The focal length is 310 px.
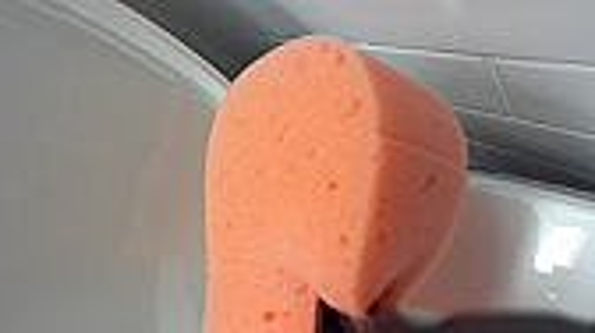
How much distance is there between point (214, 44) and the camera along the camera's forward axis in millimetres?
493

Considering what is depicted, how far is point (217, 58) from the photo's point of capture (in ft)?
1.64
